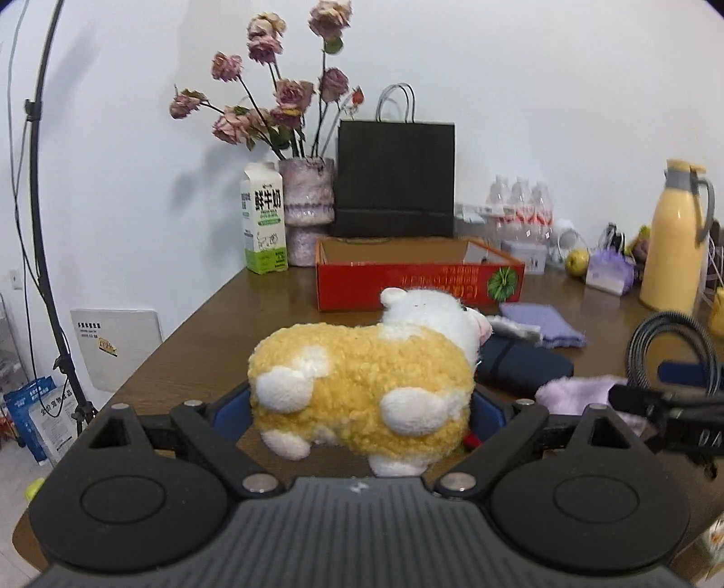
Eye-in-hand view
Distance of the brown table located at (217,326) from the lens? about 43.0 centimetres
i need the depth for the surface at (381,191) about 68.3 centimetres
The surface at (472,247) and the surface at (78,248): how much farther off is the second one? about 13.3 centimetres
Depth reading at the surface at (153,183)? about 76.0 centimetres
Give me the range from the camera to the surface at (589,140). about 72.0 centimetres
